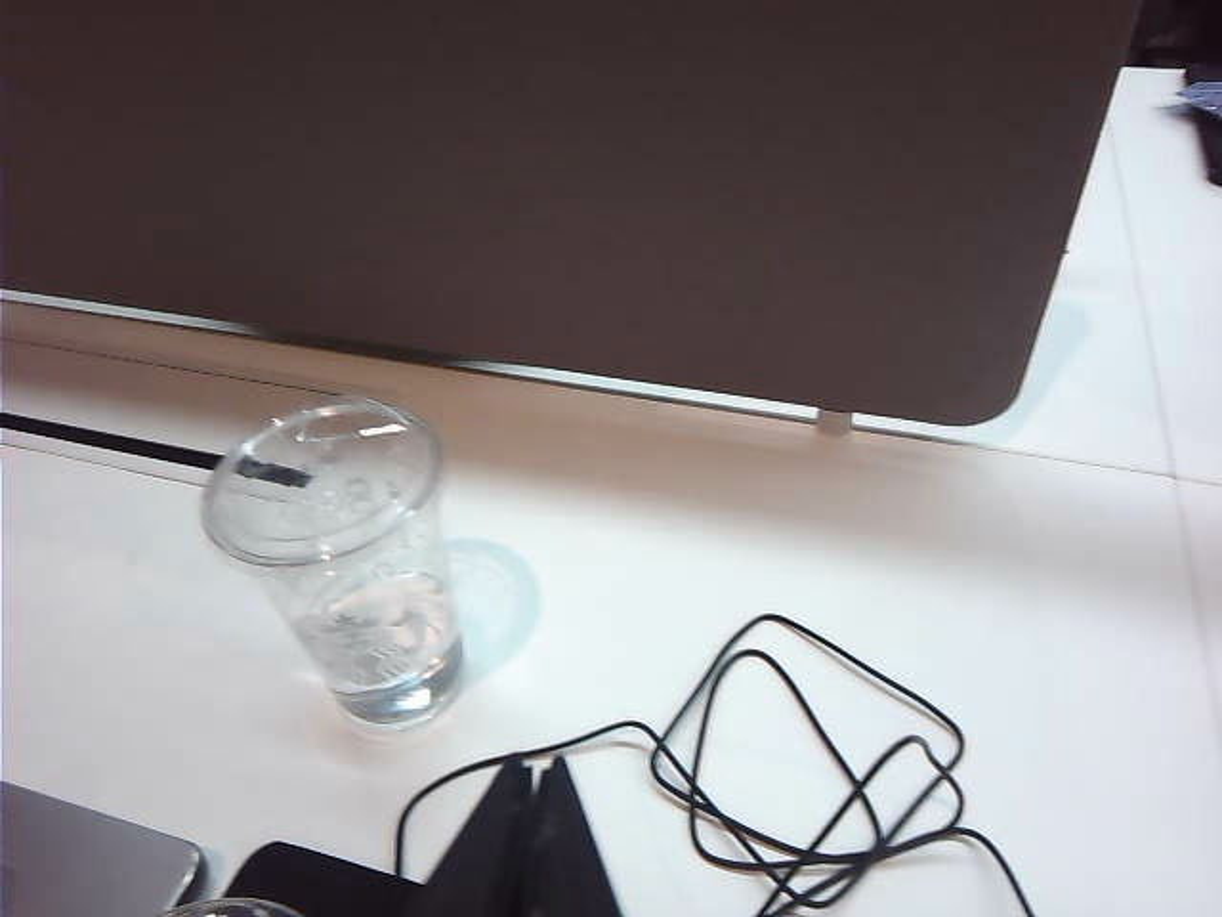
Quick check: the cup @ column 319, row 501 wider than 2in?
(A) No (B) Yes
B
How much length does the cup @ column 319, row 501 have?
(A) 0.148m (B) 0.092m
A
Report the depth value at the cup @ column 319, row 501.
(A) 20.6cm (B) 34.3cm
B
